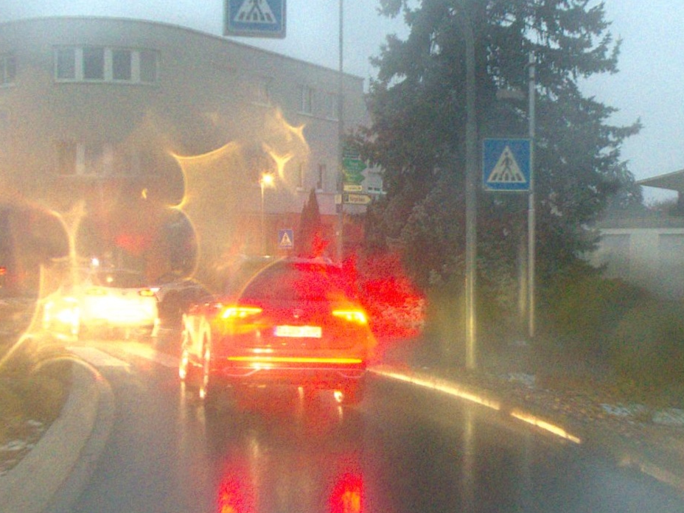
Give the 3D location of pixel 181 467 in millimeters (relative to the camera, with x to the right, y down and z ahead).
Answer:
(-1259, 1583, 9470)

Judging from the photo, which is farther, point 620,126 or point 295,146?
point 295,146

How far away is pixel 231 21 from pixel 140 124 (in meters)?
32.0

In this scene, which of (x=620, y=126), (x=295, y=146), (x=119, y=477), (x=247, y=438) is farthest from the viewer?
(x=295, y=146)

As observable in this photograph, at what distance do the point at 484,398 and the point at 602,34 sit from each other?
1819 centimetres

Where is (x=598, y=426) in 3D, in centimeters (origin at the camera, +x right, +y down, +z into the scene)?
(238, 151, 1090)

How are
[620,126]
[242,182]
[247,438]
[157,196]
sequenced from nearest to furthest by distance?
[247,438], [620,126], [157,196], [242,182]

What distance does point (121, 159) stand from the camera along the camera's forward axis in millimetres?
47708

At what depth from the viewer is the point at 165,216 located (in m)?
45.5

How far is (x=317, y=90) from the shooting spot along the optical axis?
58812mm

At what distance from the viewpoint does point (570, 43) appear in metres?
30.6

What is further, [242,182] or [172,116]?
[242,182]

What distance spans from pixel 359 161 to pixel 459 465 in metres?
11.9

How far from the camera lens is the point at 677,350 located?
1422 cm

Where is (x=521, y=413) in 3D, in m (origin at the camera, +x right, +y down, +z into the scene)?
(1.97, 1.64, 12.93)

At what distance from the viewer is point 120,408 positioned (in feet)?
42.2

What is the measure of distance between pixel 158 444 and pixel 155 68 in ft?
128

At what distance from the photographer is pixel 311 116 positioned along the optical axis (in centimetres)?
5875

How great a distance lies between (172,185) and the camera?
4872 cm

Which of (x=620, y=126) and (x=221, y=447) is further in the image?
(x=620, y=126)

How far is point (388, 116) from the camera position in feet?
92.8

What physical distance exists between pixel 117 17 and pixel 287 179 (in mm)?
12005

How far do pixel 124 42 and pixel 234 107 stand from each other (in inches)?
254
